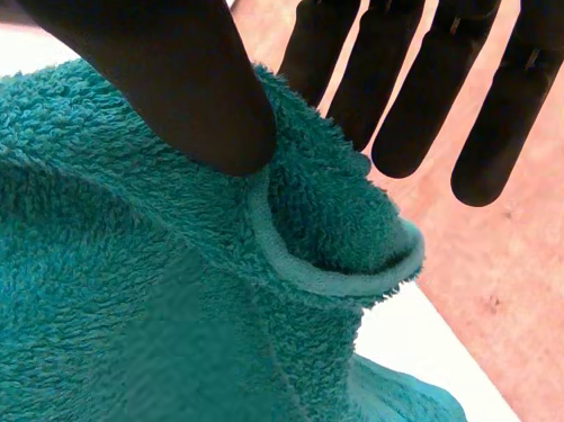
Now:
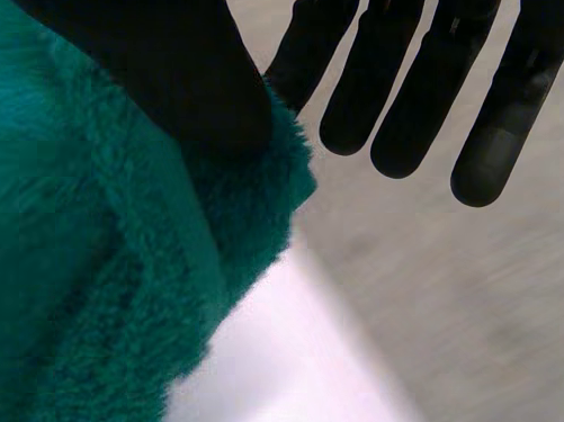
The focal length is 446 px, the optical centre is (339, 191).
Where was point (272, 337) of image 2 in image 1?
[443, 379]
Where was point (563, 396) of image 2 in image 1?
out of view
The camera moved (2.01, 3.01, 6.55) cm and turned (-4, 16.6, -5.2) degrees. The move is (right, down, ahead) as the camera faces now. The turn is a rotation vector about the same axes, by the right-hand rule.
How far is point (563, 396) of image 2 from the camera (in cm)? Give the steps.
In image 1: out of view, so can't triangulate
Depth by eye ≈ 47.5 cm
